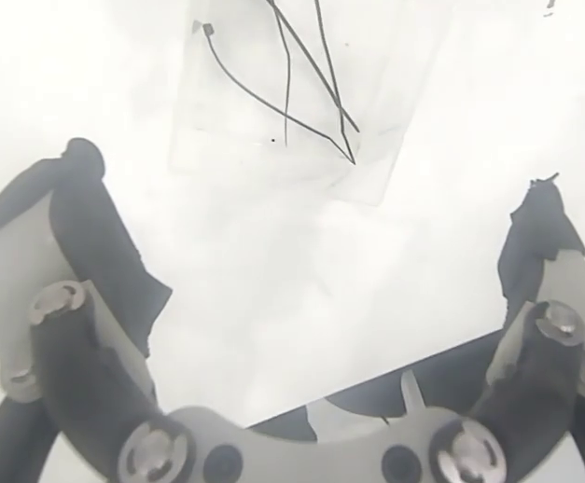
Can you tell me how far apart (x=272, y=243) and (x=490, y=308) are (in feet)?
0.529

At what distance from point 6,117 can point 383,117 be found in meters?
0.176

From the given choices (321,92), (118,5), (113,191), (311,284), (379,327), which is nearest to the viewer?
(118,5)

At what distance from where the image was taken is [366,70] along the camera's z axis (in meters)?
0.187

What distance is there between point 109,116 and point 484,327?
273mm

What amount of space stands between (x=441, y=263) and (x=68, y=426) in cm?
22.8

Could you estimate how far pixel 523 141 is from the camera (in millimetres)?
216

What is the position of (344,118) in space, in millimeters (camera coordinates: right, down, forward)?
(27, -64, 200)

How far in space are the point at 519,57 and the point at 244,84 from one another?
137mm

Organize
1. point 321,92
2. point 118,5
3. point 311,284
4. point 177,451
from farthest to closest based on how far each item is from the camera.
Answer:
point 311,284, point 321,92, point 118,5, point 177,451

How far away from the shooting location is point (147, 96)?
18.8cm

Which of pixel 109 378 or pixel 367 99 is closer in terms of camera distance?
pixel 109 378

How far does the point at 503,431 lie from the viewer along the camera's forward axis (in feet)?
0.230

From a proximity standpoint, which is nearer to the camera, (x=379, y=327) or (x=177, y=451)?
(x=177, y=451)

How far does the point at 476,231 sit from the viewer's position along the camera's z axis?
0.819ft

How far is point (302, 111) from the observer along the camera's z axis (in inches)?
7.73

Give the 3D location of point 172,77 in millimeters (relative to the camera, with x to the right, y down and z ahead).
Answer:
(-54, -76, 183)

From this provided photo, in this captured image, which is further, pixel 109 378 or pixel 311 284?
pixel 311 284

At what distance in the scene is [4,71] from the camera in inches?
6.99

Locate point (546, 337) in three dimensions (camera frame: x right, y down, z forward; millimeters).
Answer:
(49, 17, 80)

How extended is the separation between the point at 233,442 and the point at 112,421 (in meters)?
0.021

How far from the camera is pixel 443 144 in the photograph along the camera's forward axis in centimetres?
21.3

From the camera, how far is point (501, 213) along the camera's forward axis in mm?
243
